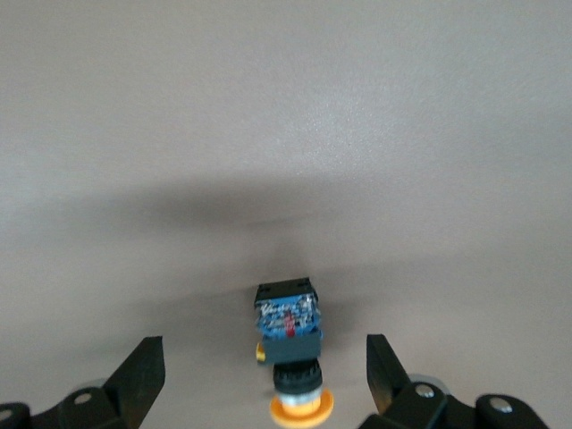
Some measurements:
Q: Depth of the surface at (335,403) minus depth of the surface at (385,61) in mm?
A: 31
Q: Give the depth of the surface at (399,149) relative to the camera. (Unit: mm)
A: 204
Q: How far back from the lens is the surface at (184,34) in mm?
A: 193
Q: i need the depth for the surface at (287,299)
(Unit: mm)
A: 190
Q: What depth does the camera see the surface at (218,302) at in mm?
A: 216
